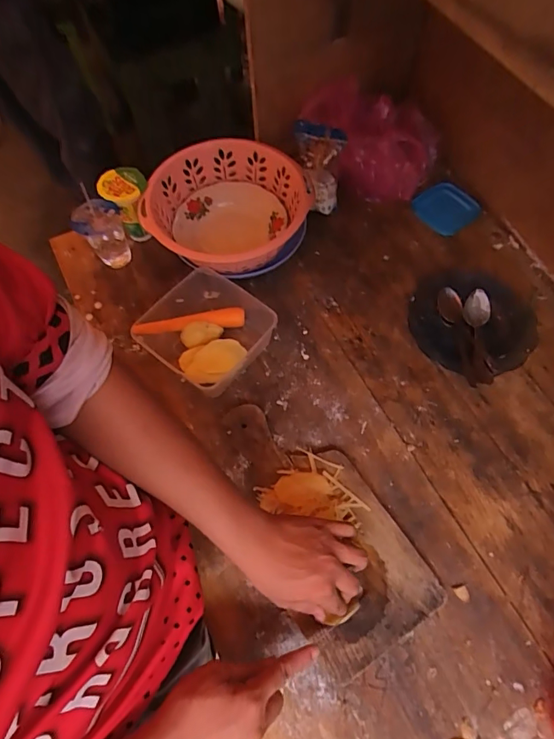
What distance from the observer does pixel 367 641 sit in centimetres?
45.9

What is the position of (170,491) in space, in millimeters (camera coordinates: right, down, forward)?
(-98, 114, 398)

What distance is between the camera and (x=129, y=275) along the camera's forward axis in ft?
2.355

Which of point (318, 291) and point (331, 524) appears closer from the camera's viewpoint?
point (331, 524)

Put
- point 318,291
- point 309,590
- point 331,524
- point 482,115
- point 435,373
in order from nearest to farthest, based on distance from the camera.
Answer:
point 309,590 < point 331,524 < point 435,373 < point 318,291 < point 482,115

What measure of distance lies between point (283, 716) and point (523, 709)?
10.32 inches

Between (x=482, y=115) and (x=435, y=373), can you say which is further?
(x=482, y=115)

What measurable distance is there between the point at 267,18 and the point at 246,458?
0.616 meters

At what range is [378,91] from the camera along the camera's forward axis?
759 millimetres

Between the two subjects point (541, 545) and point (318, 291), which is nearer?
point (541, 545)

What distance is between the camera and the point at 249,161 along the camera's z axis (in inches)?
28.42

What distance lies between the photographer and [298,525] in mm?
442

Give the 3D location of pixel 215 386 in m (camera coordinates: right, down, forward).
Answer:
(-0.085, 0.026, 0.616)

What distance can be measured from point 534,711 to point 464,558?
16.7 centimetres

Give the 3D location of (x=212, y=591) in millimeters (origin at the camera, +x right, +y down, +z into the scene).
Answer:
(-76, 266, 500)

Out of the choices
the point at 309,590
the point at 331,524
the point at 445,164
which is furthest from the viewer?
the point at 445,164

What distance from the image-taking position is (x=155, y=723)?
35.6 cm

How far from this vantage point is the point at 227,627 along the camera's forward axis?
481 mm

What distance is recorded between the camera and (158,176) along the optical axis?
0.690 m

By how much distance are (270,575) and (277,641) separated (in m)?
0.128

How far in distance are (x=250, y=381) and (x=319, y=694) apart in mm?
395

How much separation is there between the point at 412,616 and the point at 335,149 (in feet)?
2.134

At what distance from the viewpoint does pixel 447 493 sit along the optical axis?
0.547 metres
